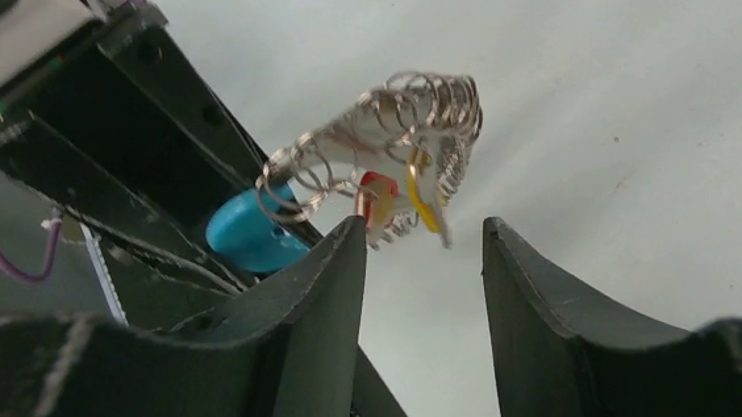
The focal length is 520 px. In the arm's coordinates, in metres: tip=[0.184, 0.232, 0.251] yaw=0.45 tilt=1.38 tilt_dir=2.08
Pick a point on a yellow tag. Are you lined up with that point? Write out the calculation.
Yellow tag: pixel (419, 205)
Spot straight below the gripper: (528, 345)
Offset right in the image ≈ -0.013 m
Offset up in the image ≈ 0.023 m
Image right, in the arm's axes = (cos(yaw), sin(yaw)) = (cos(0.45), sin(0.45)) = (0.900, 0.435)
Image up, in the arm's axes = (-sin(yaw), cos(yaw)) = (-0.435, 0.900)
Move = offset right × image right + offset up × image up = -0.013 × (0.900, 0.435) + 0.023 × (-0.435, 0.900) = (-0.022, 0.015) m
Goal = tip + move = (0.184, 0.232) + (-0.022, 0.015) = (0.162, 0.247) m
Length of the move = √((-0.022)² + 0.015²) = 0.027 m
Lined up (within 0.02 m)? 0.027 ≥ 0.02, so no
